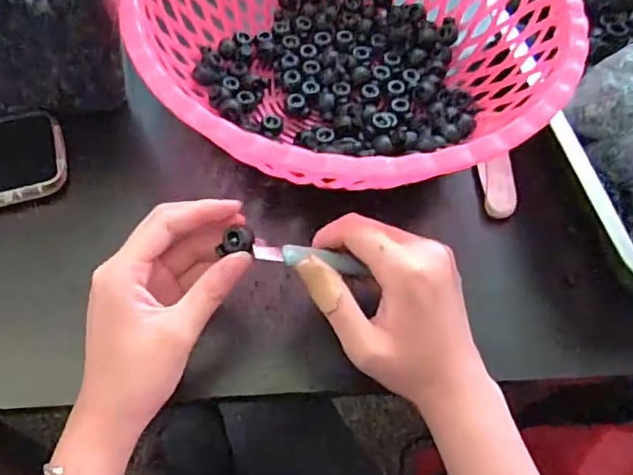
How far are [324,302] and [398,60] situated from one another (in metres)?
0.251

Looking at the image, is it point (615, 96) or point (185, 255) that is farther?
point (615, 96)

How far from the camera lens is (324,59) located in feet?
1.504

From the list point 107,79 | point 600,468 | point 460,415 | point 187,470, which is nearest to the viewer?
point 460,415

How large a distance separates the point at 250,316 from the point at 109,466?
5.12 inches

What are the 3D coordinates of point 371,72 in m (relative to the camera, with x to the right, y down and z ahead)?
(0.043, -0.132, 0.456)

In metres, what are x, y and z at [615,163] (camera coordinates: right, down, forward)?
(0.213, -0.053, 0.427)

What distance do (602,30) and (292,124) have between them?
0.293 m

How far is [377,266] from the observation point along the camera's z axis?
1.000 ft

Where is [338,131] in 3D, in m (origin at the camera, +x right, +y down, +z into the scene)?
(0.015, -0.080, 0.425)

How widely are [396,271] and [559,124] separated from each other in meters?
0.194

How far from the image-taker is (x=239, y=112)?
421 millimetres

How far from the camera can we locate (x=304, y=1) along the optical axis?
19.26 inches

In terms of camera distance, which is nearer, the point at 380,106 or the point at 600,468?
the point at 380,106

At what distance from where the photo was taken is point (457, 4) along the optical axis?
479 mm

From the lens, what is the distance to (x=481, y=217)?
43.8cm

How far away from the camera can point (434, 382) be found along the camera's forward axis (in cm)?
31.5

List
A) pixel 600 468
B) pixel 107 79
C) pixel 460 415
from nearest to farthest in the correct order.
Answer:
pixel 460 415 → pixel 107 79 → pixel 600 468

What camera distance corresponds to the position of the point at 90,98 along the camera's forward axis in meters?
0.426

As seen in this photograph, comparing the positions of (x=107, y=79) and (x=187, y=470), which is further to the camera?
(x=187, y=470)

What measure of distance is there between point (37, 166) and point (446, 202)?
1.102 ft

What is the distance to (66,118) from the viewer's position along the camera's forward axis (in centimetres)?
42.7

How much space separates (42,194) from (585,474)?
63.5 cm
